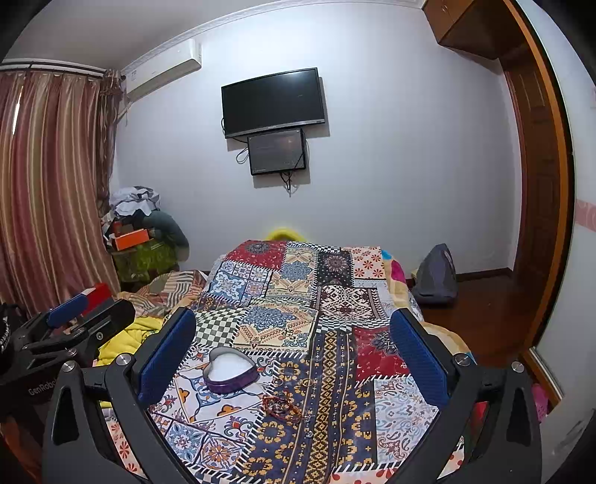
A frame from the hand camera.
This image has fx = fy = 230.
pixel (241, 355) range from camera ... 410 mm
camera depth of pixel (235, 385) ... 346 mm
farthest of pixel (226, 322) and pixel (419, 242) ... pixel (419, 242)
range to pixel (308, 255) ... 975 mm
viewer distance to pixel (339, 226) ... 1647 mm
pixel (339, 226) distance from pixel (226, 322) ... 1282 mm
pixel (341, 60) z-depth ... 1249 mm
